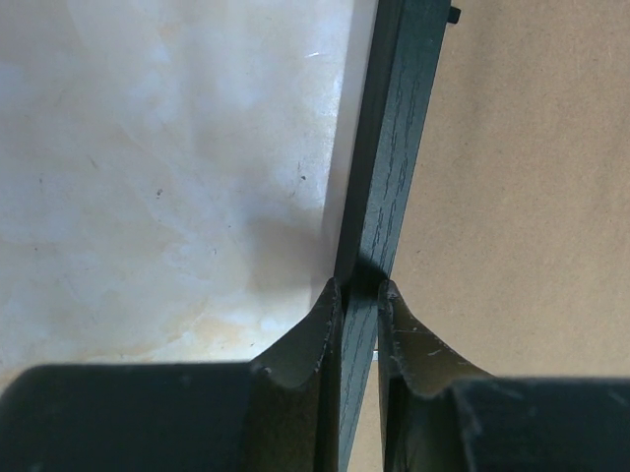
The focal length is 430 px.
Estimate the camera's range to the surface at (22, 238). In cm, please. 11.8
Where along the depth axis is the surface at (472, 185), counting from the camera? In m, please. 0.150
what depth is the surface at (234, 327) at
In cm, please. 15.0
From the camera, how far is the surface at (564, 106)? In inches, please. 5.8
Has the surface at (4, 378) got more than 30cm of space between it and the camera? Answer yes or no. No
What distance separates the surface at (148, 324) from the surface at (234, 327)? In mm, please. 27
